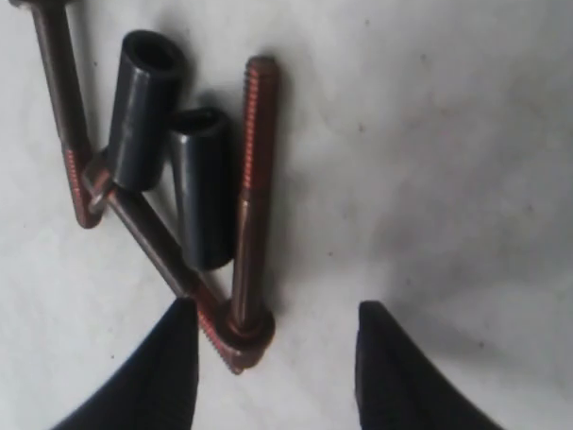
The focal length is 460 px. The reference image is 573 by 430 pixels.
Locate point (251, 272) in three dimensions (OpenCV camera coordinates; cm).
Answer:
(-0.9, 1.5, 12.1)

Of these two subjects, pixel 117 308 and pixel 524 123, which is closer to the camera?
pixel 524 123

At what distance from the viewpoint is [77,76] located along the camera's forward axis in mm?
127

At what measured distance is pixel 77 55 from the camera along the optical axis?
0.425ft

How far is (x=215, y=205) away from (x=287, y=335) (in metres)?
0.052

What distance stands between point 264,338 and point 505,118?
0.280 feet

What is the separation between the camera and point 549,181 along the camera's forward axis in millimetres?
89

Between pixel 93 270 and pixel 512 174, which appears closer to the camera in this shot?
pixel 512 174

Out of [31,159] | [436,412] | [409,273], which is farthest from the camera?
[31,159]

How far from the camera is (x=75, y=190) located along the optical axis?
5.56 inches

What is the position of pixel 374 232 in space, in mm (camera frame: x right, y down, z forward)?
(21, 4, 111)

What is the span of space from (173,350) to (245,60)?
65 mm

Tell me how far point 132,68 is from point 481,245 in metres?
0.086

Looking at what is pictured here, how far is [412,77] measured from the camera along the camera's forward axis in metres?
0.091

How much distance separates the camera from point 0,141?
0.540 ft

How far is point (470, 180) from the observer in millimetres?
96

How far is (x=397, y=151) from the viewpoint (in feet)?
0.326

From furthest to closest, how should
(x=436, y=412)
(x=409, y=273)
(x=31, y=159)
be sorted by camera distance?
(x=31, y=159) > (x=409, y=273) > (x=436, y=412)

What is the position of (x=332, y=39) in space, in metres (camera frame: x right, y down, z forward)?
(0.010, -0.036, 0.095)

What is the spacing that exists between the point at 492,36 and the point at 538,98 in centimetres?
1.4

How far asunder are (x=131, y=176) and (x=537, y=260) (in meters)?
0.095

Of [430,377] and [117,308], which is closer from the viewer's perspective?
[430,377]

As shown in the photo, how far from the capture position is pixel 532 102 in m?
0.084
